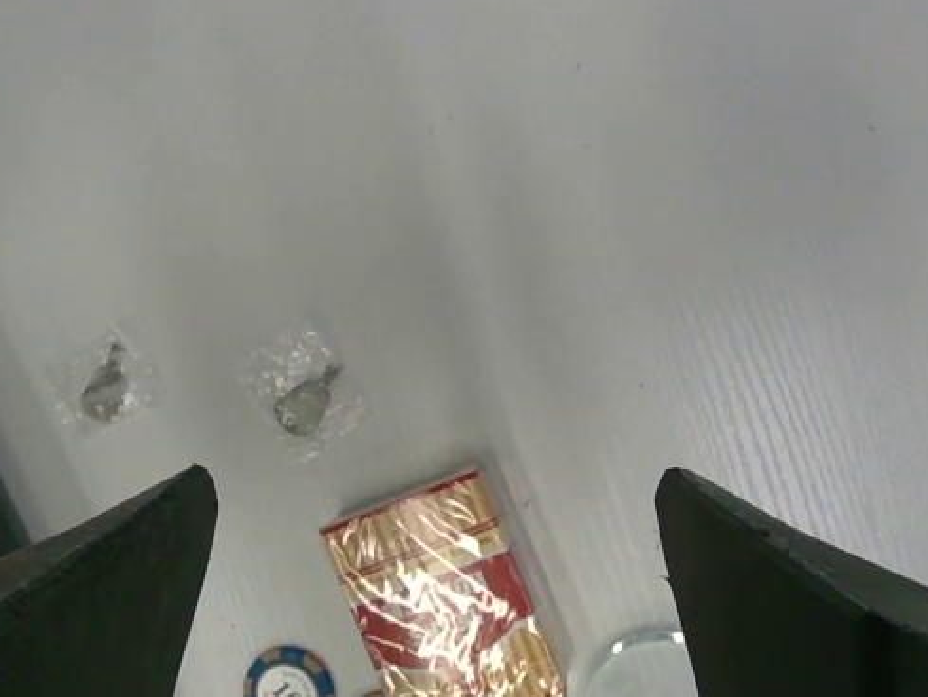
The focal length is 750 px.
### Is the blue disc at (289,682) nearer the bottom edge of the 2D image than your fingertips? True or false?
True

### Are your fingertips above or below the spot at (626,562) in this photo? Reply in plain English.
In the photo, the fingertips are above the spot at (626,562).

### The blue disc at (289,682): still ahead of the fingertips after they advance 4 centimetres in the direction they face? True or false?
false

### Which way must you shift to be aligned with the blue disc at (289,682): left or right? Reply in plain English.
Left!

